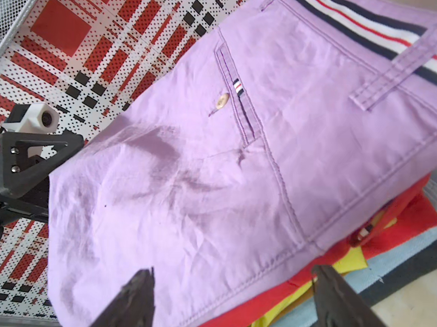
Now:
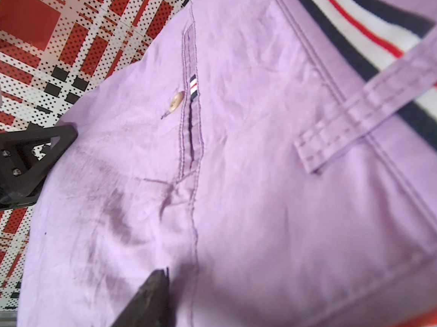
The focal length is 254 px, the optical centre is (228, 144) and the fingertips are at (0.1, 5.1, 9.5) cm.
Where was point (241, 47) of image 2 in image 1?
[279, 53]
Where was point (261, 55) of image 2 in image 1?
[297, 56]
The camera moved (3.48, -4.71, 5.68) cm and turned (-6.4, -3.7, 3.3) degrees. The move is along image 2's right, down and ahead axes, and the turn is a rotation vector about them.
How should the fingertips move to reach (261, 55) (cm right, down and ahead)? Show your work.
In image 1: (297, 56)
Lens distortion: small, but non-square pixels can throw off triangulation
Depth by eye ≈ 11.6 cm
Right of the camera ≈ 1.5 cm
Down from the camera ≈ -3.8 cm
From the fingertips = (right, down, depth) − fingertips = (1.5, -3.8, 11.6) − (0.1, 5.1, 9.5) = (1.4, -8.9, 2.1) cm
Between the fingers? no
